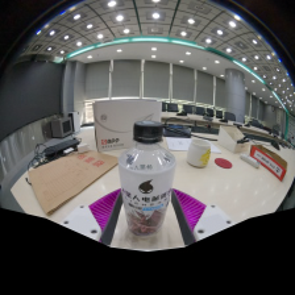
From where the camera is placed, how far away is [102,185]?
11.46 inches

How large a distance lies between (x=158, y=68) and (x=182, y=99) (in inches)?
76.47

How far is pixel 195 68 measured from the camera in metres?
4.365

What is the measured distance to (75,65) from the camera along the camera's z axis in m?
2.897

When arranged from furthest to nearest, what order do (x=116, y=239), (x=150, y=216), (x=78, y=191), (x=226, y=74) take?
(x=226, y=74) > (x=78, y=191) > (x=116, y=239) > (x=150, y=216)

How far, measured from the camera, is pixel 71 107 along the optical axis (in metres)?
3.508

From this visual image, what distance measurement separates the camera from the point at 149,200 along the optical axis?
0.380ft

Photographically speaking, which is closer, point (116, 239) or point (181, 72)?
point (116, 239)

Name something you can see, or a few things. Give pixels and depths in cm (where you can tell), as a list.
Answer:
- brown cardboard sheet (68, 178): 28.9 cm
- white cup (199, 151): 37.1 cm
- pale table (231, 191): 25.7 cm
- red-labelled box (267, 160)
- water bottle (145, 185)

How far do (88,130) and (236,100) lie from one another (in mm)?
4983

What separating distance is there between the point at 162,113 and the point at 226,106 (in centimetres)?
362.8

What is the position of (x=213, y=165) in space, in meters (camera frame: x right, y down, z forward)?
(0.268, 0.075, 0.409)

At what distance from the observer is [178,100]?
16.879 feet

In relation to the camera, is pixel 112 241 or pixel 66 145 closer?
pixel 112 241

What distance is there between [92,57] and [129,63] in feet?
5.774

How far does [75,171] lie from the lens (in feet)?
1.071

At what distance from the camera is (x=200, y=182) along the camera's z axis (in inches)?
12.34

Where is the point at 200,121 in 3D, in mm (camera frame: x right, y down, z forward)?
(916, -437, 1826)
